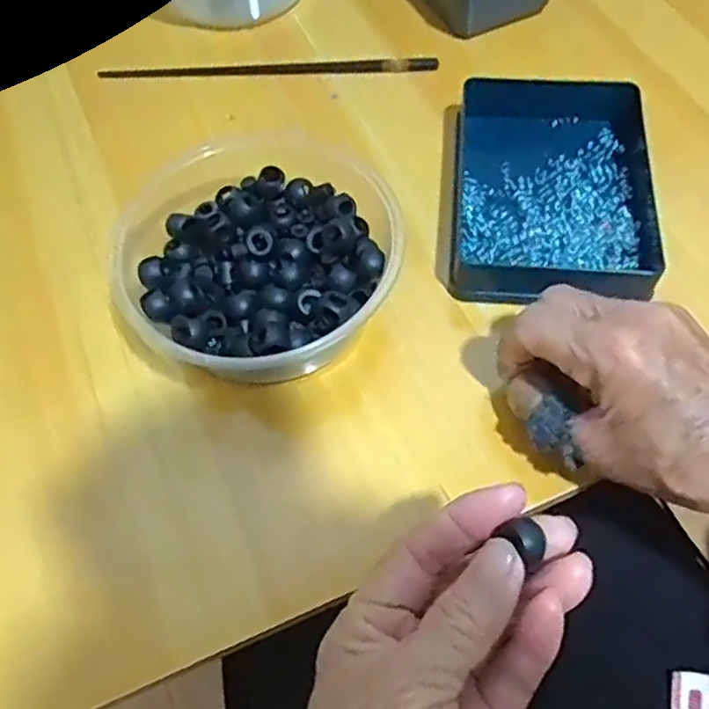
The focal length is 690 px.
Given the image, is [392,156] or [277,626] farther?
[392,156]

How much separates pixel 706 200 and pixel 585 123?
87 mm

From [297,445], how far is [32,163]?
26.9 centimetres

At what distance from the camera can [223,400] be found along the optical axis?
1.183ft

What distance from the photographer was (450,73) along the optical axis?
477 mm

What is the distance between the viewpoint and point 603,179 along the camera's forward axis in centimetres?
41.5

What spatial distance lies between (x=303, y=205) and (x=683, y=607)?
11.41 inches

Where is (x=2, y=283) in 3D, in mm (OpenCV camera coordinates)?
(-204, -41, 402)

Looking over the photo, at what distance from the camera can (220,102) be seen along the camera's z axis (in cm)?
47.9

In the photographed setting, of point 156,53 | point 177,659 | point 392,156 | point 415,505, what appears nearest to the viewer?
point 177,659

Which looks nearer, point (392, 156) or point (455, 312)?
point (455, 312)

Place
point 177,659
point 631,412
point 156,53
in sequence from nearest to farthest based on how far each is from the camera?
point 631,412
point 177,659
point 156,53

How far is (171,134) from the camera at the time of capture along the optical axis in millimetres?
469

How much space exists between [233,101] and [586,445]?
33.4 centimetres

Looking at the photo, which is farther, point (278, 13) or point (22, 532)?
point (278, 13)

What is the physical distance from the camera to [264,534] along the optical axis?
0.33 metres

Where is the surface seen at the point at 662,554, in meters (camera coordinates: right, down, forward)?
(0.166, 0.107, 0.372)

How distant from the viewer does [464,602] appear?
0.23 meters

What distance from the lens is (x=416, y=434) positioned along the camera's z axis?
13.63 inches

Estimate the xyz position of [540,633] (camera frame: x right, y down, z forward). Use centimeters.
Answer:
(6.2, 9.3, 23.1)

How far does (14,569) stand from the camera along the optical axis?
319mm

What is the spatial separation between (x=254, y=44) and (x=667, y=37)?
0.29m

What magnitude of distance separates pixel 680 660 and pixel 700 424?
148 mm
